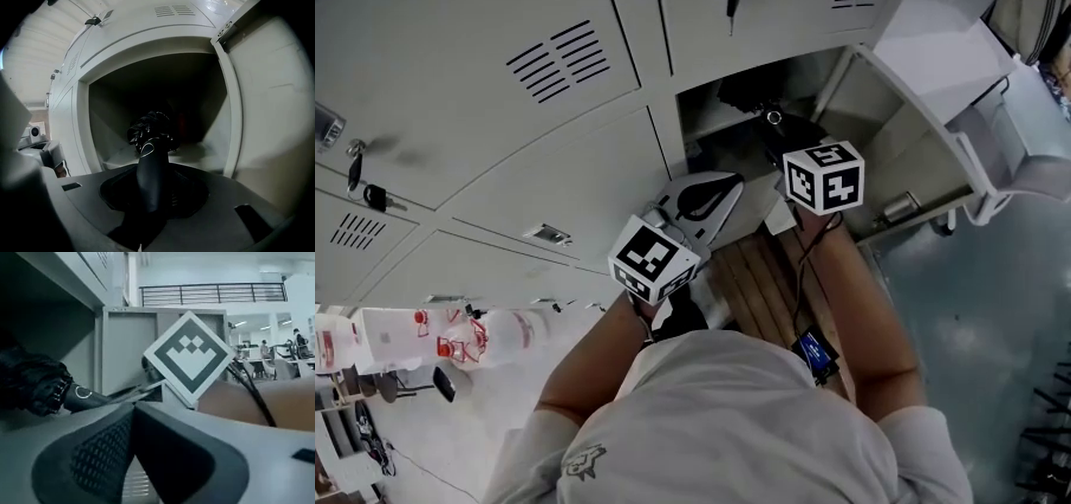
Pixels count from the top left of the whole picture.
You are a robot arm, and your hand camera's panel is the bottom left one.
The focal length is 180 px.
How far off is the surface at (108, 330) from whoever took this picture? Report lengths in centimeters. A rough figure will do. 31 cm
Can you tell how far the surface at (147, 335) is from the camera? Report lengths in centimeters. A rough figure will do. 33 cm
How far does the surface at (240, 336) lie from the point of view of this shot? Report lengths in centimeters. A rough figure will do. 613 cm
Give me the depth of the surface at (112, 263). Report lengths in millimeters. 323 mm
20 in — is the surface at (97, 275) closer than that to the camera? yes
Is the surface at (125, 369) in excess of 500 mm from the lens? no
